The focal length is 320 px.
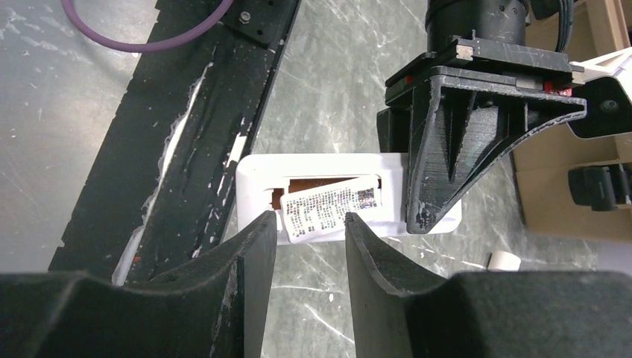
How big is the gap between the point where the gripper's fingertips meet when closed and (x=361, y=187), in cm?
3.7

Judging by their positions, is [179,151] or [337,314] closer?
[179,151]

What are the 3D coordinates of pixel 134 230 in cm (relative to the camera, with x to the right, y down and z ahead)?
(-16.3, 4.6, 27.9)

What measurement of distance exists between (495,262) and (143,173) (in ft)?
1.538

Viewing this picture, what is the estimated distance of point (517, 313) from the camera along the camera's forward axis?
31 millimetres

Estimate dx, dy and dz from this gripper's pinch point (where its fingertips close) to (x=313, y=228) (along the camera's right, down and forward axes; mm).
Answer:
(1, 8, 18)

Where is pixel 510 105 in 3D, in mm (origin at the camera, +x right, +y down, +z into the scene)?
(106, -40, 181)

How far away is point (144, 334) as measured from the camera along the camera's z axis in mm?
47

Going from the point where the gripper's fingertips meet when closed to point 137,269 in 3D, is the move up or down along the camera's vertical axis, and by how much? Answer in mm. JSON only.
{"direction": "down", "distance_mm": 62}

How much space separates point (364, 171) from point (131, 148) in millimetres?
223

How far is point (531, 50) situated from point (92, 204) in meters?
0.331

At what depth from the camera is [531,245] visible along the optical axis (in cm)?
53.9

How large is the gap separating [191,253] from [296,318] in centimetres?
12.8

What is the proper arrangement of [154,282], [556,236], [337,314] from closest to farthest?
[154,282], [337,314], [556,236]

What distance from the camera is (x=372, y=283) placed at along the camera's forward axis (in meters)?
0.071

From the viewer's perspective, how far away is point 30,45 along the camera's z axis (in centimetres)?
26.3

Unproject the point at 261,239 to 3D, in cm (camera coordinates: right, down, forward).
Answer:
(-2.1, 2.1, 11.1)

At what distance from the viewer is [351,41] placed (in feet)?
1.367

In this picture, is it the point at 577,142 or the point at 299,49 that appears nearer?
the point at 299,49

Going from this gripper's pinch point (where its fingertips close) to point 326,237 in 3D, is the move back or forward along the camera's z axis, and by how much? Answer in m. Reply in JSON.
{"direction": "forward", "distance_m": 0.024}

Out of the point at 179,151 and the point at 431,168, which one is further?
the point at 179,151

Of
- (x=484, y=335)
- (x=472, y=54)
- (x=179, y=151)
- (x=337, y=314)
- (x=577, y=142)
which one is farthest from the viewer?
(x=577, y=142)

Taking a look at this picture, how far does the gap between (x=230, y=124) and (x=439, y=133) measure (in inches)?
8.89

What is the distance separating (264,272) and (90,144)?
0.243 m

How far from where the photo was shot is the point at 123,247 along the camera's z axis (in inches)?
10.79

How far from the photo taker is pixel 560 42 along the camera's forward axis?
0.179 metres

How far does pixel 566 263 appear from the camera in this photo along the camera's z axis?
1.899 ft
